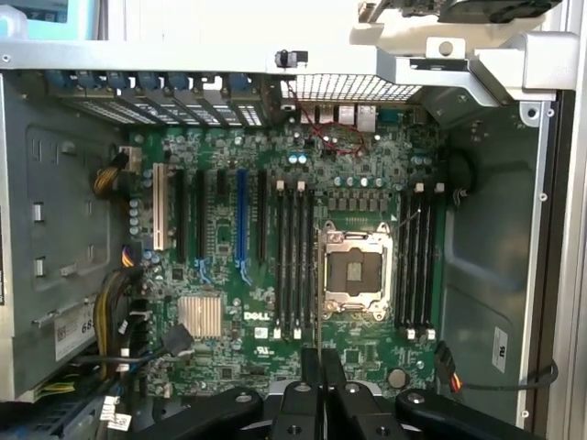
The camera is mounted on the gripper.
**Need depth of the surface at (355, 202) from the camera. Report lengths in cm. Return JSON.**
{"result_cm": 36.5}

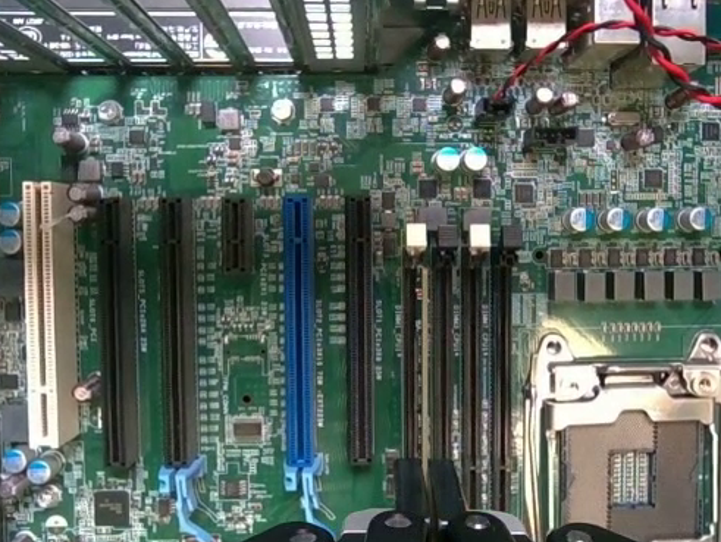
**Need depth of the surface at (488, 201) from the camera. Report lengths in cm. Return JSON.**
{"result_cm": 20.1}

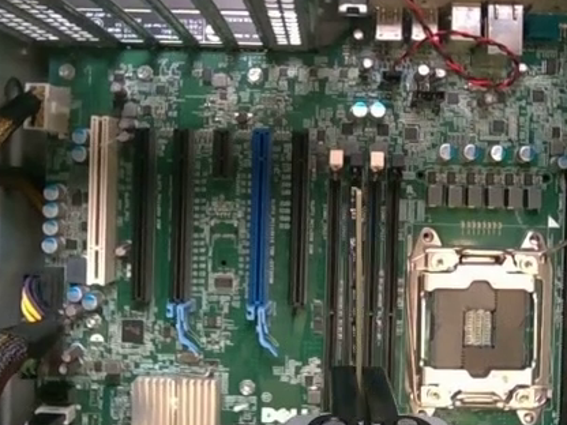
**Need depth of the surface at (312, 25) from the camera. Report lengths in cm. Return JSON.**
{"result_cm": 23.6}

